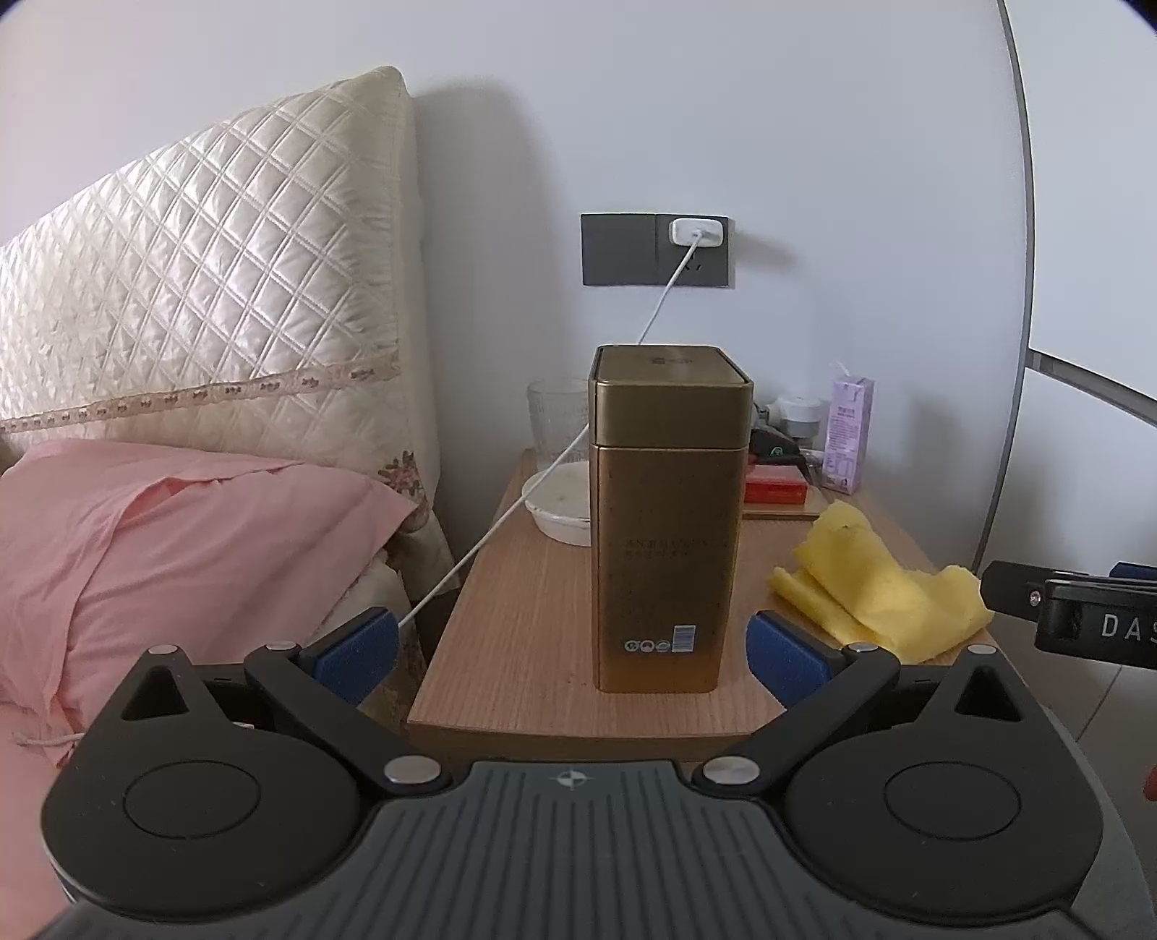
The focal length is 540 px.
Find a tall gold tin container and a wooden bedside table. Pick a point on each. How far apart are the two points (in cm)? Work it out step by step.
Tall gold tin container: at (665, 520), depth ~ 24.3 cm
Wooden bedside table: at (521, 636), depth ~ 34.5 cm
Difference across the image ~ 11.2 cm
Depth difference = 34.5 - 24.3 = 10.2 cm
Distance = sqrt(difference across the image**2 + depth difference**2) = sqrt(11.2**2 + 10.2**2) = 15.1 cm
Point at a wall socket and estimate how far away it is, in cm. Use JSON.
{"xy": [654, 248], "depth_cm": 57.1}
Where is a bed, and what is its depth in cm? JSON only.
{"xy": [179, 520], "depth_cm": 32.1}
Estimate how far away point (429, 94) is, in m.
0.512
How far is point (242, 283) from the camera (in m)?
0.481
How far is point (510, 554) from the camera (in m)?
0.446
